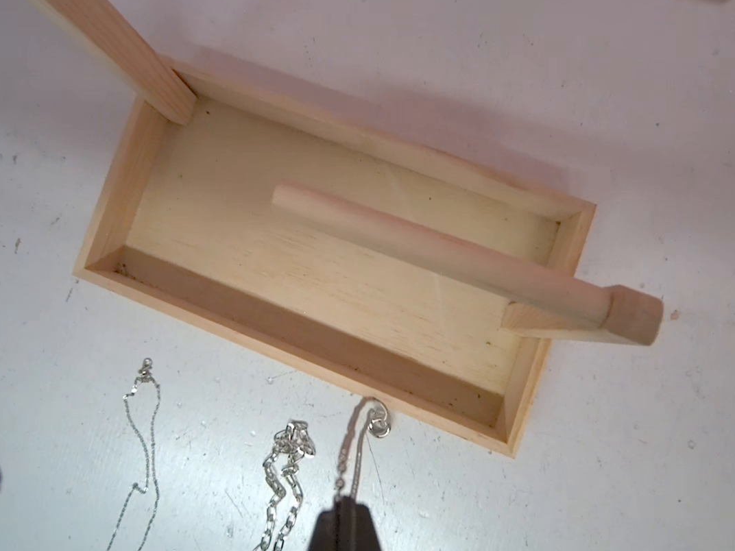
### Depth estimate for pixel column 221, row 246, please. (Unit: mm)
335

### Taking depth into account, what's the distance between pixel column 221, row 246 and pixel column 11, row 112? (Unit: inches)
7.9

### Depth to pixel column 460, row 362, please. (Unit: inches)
12.6

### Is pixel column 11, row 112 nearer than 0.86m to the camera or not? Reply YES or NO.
YES

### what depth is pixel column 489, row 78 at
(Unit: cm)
33.5

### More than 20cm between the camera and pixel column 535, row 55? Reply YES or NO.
YES

